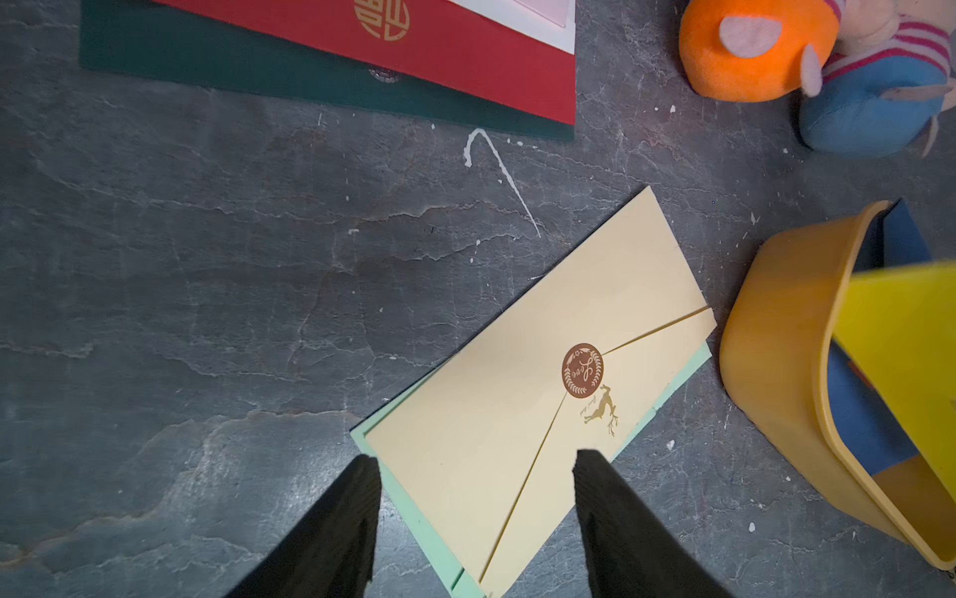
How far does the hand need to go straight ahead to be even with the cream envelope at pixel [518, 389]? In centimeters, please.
7.9

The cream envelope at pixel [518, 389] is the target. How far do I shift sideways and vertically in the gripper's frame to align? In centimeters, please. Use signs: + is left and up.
(-2.3, -4.3)

